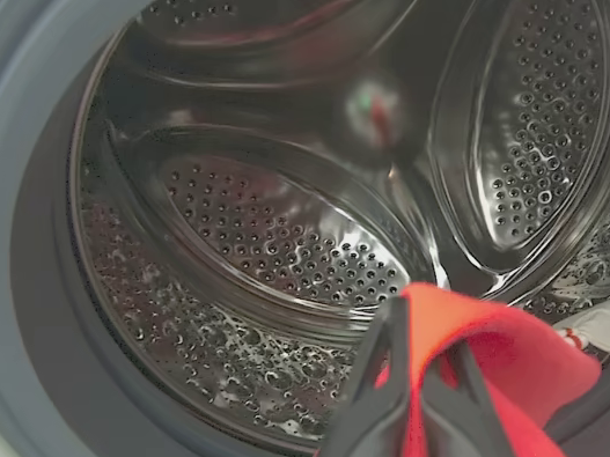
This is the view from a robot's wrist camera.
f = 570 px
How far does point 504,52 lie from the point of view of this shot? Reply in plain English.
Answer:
492 mm from the camera.
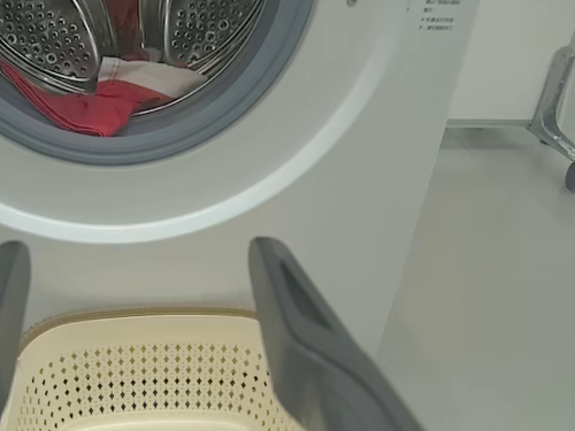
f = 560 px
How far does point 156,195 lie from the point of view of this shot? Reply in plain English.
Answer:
552 mm from the camera.
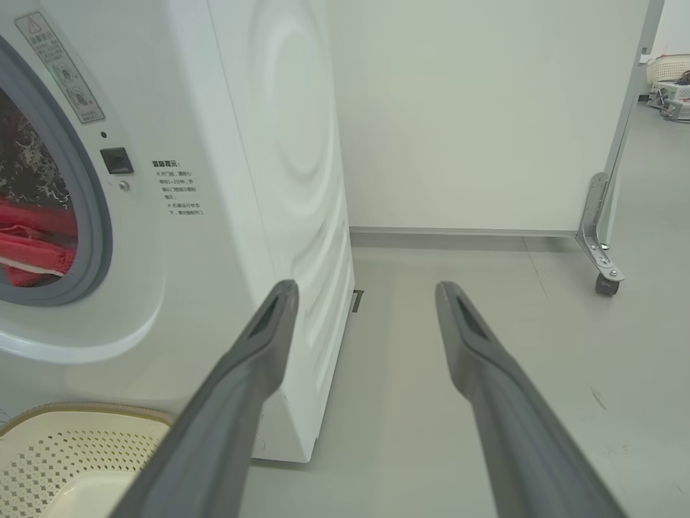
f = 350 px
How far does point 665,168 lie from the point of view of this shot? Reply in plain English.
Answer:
1488 mm from the camera.
